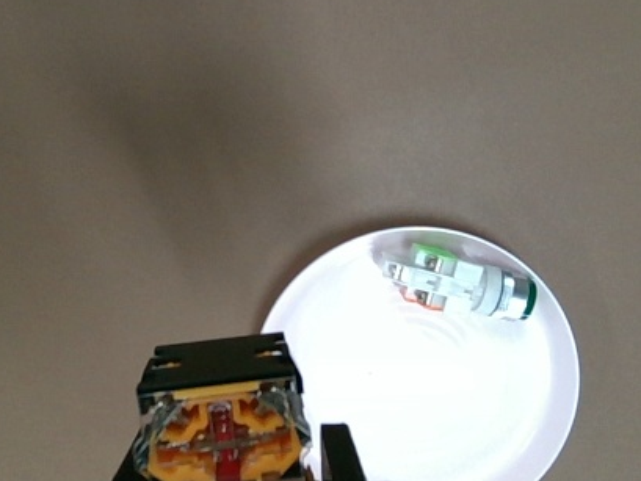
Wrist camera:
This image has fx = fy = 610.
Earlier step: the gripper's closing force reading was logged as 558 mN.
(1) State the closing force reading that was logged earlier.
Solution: 558 mN
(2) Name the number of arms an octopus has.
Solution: An octopus has eight arms.
(3) Tell me how far into the scene the spot at pixel (593, 215) sits, measured from the camera. (Unit: cm)
Solution: 35 cm, roughly.
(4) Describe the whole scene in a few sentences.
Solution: A round white plate sits on a plain brownish-grey surface, with a small component that has a shiny metal end and green and orange parts lying on it. In the foreground, dark gripper fingers are at the bottom edge around a black, clear and orange component with a red strip in the middle.
(5) Say the depth of the spot at pixel (232, 94). (Unit: cm)
Solution: The spot at pixel (232, 94) sits about 34 cm away.
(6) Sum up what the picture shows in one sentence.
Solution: A gripper's view shows a black and orange component at the bottom edge, next to a white plate with a small metal-ended part on it.
(7) Please determine how far apart the orange switch @ (226, 437) and the spot at pixel (116, 204) are. (Unit: cm)
Solution: It comes to 25 cm.
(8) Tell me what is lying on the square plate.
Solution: The plate is round, not square, and a small component with a shiny metal end is lying on it.
(9) Depth-wise, which is further back, the orange switch @ (226, 437) or the spot at pixel (467, 168)?
Solution: That would be the spot at pixel (467, 168).
